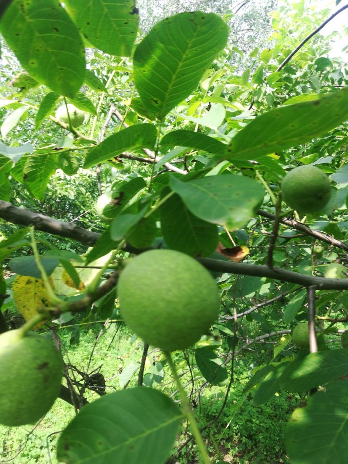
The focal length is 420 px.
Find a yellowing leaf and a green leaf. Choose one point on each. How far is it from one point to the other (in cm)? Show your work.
Yellowing leaf: at (30, 296), depth ≈ 33.4 cm
Green leaf: at (176, 58), depth ≈ 29.2 cm
Difference across the image ≈ 20.5 cm
Depth difference = 33.4 - 29.2 = 4.2 cm
Straight-line distance = √(difference across the image² + depth difference²) = √(20.5² + 4.2²) = 20.9 cm
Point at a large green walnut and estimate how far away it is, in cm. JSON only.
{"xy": [168, 298], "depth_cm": 21.5}
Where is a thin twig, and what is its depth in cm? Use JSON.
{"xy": [274, 233], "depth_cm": 29.8}
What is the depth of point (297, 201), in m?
0.31
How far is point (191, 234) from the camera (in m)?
0.28
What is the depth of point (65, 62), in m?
0.29
